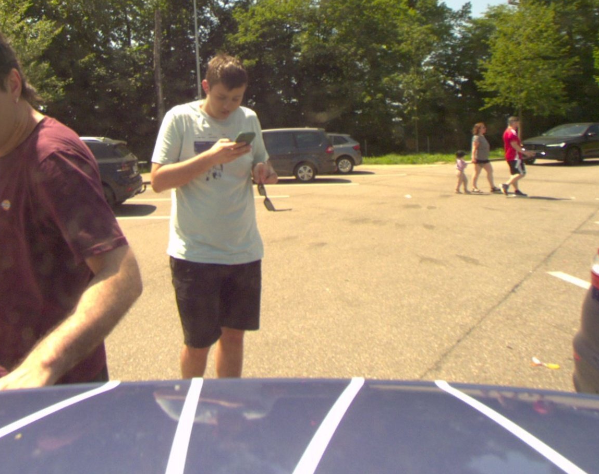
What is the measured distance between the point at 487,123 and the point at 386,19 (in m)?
12.5

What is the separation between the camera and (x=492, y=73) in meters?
30.3

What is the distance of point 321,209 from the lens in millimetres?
10663

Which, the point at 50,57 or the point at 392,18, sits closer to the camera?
the point at 50,57

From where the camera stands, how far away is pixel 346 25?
26887 millimetres

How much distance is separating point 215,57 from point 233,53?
5.01ft

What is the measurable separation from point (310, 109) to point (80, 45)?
1372cm

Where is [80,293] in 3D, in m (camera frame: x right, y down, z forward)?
(-0.48, 0.13, 1.01)

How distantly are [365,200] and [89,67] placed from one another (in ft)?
53.1

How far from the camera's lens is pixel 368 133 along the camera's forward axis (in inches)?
1213

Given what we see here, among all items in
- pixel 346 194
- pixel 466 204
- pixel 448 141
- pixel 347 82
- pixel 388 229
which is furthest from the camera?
pixel 448 141

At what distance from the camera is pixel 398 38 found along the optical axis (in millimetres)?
27563

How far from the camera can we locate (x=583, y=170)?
767 inches

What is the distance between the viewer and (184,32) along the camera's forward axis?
26.3m

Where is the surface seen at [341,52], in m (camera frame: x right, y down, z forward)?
(2.33, -10.50, 27.01)

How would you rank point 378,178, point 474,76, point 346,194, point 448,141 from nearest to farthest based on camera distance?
point 346,194 < point 378,178 < point 474,76 < point 448,141

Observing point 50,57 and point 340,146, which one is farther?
point 50,57

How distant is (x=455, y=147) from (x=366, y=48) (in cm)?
1425

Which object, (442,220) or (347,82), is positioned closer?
(442,220)

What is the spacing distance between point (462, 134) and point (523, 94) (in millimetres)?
9023

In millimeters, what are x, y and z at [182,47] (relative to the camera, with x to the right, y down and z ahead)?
(-7177, -11526, 27092)

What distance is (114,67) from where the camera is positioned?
21.5m

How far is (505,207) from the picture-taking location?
36.2 feet
